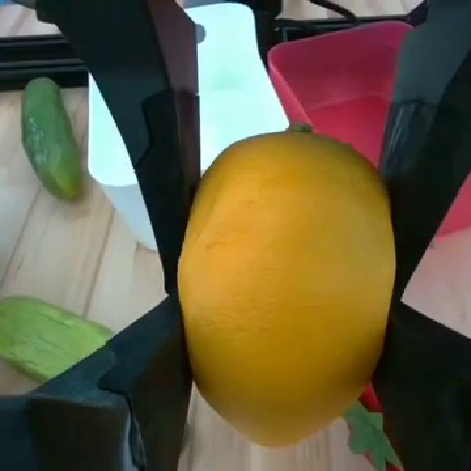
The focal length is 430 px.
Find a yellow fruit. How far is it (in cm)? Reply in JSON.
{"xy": [287, 259], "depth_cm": 8.4}
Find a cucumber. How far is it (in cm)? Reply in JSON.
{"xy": [51, 149], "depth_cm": 34.0}
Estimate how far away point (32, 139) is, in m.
0.35
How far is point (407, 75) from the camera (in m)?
0.10
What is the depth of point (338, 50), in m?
0.37
